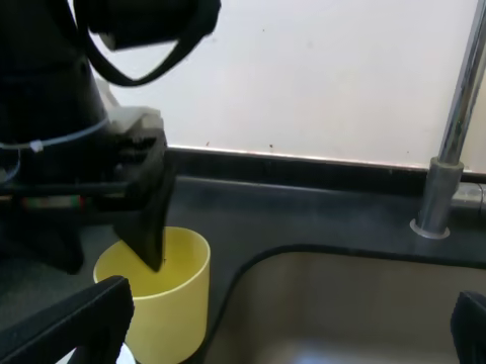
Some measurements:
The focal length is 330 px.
(1) Q: how far are the fingertips from the faucet at (450, 193)?
[A] 12.8 inches [B] 24.0 inches
Solution: [A]
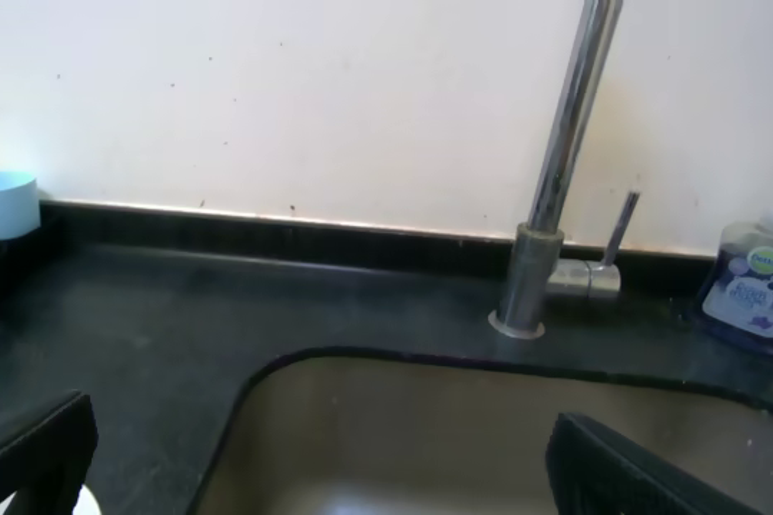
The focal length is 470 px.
(2) Q: how far are the fingertips from the soap bottle at (739, 301)?
[A] 17.6 inches [B] 5.7 inches [C] 10.0 inches
Solution: [A]
